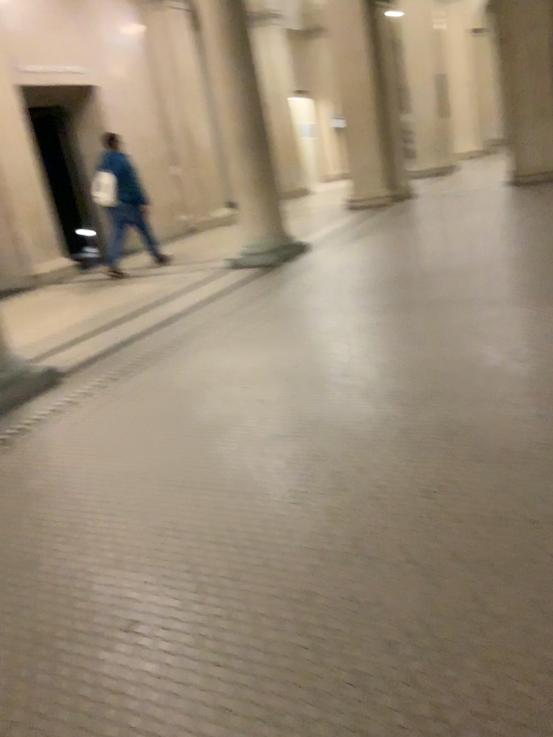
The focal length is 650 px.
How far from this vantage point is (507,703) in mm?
1411

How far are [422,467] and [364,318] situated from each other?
2.06 m

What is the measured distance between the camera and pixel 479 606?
169 cm

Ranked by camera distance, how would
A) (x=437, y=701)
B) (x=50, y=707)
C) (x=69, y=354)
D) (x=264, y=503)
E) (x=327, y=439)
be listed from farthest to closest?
(x=69, y=354), (x=327, y=439), (x=264, y=503), (x=50, y=707), (x=437, y=701)

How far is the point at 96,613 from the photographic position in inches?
76.5

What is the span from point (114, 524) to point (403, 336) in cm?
211

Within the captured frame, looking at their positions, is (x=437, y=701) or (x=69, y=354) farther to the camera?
(x=69, y=354)

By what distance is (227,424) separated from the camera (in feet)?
10.1

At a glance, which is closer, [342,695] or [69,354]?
[342,695]

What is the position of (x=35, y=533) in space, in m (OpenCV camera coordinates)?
(-0.91, 0.62, 2.45)

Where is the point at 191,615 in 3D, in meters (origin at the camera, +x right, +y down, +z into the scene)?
(-0.24, 0.70, 1.85)

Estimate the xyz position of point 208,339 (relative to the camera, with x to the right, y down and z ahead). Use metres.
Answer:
(-0.47, -0.20, 4.51)

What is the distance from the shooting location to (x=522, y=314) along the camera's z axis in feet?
12.5

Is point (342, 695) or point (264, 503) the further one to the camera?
point (264, 503)

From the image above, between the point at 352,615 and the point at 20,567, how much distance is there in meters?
1.21

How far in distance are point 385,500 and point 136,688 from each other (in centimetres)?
100

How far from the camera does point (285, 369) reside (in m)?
3.66

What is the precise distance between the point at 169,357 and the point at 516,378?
7.33ft

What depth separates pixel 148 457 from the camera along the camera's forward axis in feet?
9.49

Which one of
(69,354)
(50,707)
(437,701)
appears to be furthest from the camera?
(69,354)

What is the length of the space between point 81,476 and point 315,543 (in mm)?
1242

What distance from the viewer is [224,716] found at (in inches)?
59.5

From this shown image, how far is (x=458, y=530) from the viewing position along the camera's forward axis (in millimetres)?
1995
